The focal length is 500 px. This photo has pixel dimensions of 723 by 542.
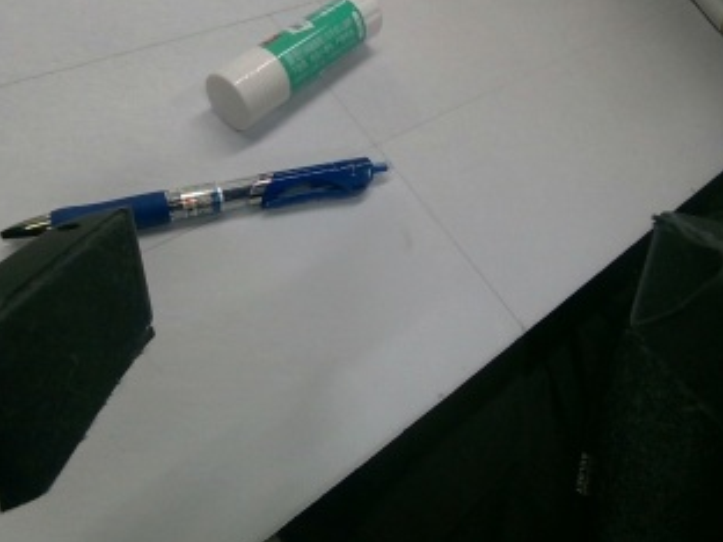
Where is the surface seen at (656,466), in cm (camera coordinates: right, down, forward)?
(13.4, 8.9, 22.8)

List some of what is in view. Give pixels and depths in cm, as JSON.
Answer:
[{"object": "pen", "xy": [202, 198], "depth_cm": 19.2}]

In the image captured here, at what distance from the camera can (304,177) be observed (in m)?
0.207

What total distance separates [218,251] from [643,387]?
0.210 meters

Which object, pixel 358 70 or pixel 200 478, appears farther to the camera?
pixel 358 70

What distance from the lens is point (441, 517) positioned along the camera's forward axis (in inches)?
9.42

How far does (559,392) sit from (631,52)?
0.223 metres

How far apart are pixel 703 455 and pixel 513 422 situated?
8.4 centimetres

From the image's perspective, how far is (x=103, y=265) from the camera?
7.5 cm

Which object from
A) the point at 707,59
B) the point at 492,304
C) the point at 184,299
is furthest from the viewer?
the point at 707,59

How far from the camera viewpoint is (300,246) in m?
0.202

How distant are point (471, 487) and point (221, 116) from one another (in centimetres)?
21.1

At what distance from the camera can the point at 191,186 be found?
0.193 metres

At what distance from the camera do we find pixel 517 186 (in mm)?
248

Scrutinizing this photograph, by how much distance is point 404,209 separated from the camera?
224 mm

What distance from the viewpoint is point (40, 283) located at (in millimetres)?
63

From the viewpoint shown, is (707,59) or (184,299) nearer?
(184,299)

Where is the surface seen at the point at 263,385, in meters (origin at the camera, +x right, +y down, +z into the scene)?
(-0.034, 0.040, 0.175)
